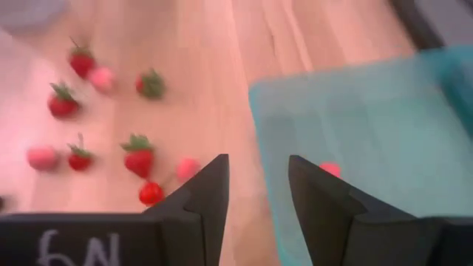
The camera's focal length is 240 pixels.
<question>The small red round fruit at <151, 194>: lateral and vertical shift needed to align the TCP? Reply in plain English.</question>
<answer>Getting the TCP in line with the small red round fruit at <151, 194> takes 10.2 centimetres left and 9.7 centimetres down.</answer>
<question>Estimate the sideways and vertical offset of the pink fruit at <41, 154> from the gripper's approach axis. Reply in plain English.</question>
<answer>The in-plane displacement from the gripper axis to the pink fruit at <41, 154> amounts to 24.3 centimetres left and 6.8 centimetres down.</answer>
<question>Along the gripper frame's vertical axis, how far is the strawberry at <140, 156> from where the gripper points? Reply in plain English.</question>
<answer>The up/down move of the end effector in its own frame that lines it up with the strawberry at <140, 156> is 6.4 centimetres down.</answer>
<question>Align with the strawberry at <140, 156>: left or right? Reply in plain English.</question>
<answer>The lateral correction needed for the strawberry at <140, 156> is to the left.</answer>
